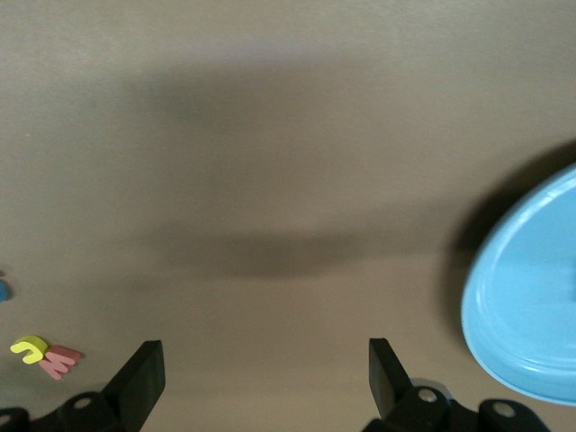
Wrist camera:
tool tip to the blue plate at (518,301) along axis: 6.8 centimetres
the blue plate at (518,301) horizontal side vs hand: right
